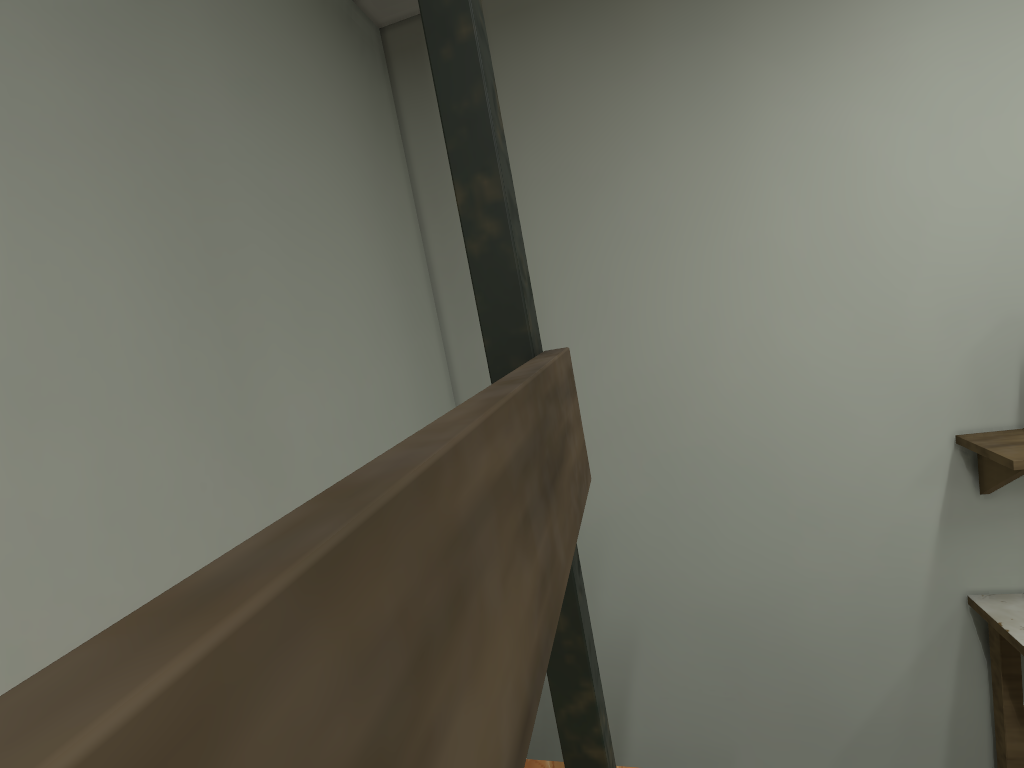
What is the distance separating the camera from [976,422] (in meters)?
1.16

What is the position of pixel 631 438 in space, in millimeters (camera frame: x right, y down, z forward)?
(319, 146, 1348)

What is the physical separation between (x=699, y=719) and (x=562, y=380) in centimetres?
152.2

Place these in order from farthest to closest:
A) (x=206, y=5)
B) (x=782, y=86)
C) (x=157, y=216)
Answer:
(x=782, y=86)
(x=206, y=5)
(x=157, y=216)

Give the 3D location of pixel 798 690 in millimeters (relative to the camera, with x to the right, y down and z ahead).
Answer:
(772, 826, 1359)

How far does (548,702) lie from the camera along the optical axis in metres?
1.55

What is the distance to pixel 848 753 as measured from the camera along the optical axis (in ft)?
4.45

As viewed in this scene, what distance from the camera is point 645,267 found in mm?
1266

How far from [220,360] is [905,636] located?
1646 millimetres

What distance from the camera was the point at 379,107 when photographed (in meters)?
1.25

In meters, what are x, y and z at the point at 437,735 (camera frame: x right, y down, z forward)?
(-0.018, 0.083, 0.120)

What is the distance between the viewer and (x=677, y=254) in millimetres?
1243

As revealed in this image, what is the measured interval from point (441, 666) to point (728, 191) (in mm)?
1302

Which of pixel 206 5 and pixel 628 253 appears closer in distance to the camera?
pixel 206 5

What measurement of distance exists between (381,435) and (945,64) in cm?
141.0

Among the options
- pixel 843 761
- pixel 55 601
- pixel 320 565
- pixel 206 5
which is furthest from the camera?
pixel 843 761

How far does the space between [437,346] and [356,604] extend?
1308 millimetres

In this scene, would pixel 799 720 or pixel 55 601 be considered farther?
pixel 799 720

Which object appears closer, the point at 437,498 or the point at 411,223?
the point at 437,498

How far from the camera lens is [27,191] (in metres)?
0.48

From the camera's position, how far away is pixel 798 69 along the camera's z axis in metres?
1.12

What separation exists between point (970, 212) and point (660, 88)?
28.60 inches

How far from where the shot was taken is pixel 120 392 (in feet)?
1.76
